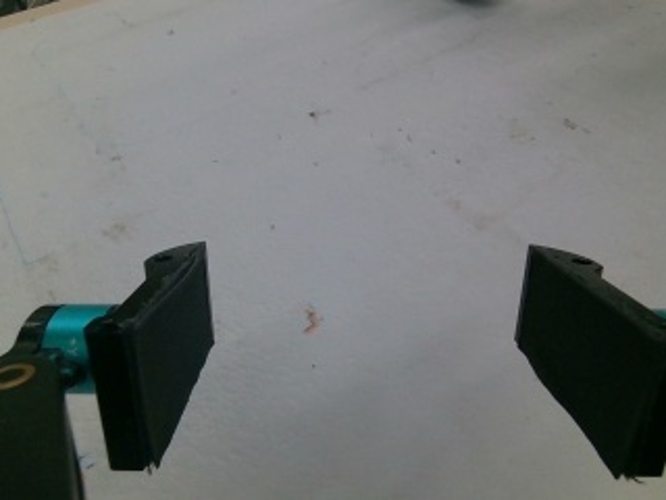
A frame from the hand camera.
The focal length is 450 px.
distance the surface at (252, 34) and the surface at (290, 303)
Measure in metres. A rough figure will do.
approx. 0.26 m
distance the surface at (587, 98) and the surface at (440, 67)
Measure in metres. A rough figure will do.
approx. 0.10 m
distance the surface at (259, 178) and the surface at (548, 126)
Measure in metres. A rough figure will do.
approx. 0.18 m
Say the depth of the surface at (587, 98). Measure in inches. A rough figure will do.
approx. 12 in
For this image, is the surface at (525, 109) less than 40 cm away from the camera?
yep
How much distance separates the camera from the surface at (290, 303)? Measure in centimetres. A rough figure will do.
approx. 19 cm
